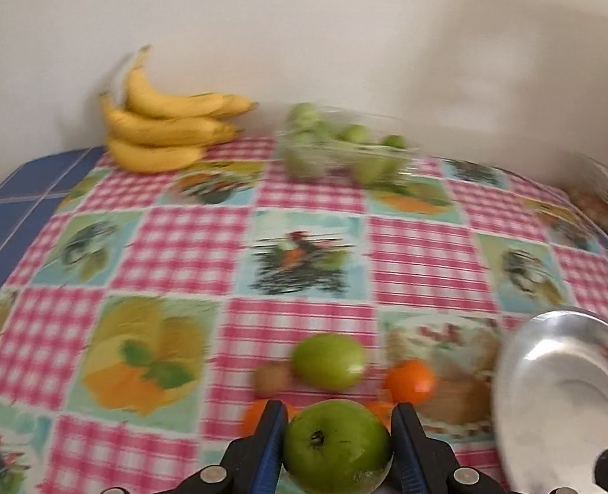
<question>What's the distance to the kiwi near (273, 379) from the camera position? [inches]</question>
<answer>8 in</answer>
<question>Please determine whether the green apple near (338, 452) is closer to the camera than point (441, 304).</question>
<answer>yes</answer>
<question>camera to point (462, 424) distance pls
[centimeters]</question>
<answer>20 cm</answer>
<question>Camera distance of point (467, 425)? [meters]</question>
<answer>0.20 m</answer>
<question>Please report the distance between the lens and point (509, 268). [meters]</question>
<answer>0.33 m</answer>
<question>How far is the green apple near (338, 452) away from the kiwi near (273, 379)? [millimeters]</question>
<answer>132 mm</answer>
